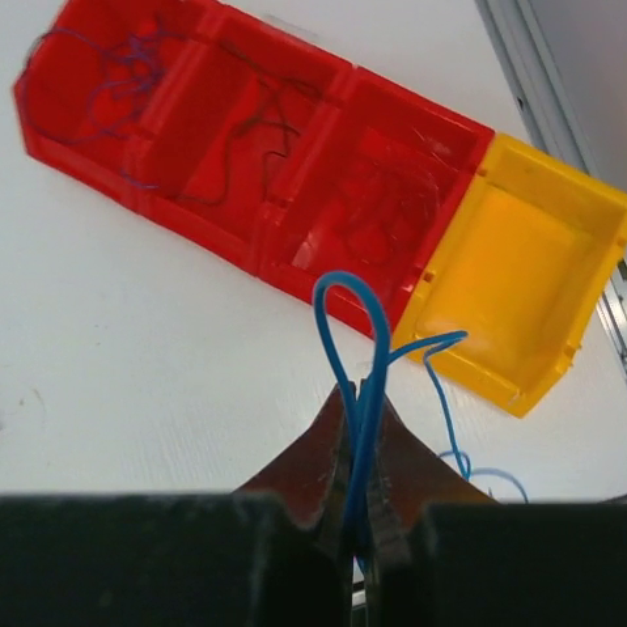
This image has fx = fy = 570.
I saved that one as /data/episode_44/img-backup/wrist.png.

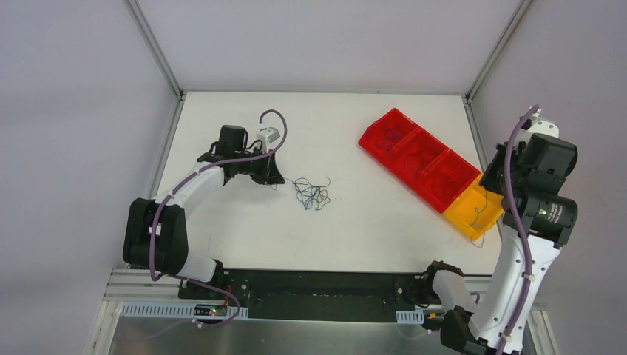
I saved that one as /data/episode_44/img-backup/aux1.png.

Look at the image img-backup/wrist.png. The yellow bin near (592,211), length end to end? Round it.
18 cm.

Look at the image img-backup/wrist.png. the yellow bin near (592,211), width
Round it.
12 cm.

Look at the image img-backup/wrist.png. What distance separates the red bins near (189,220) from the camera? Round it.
47 cm.

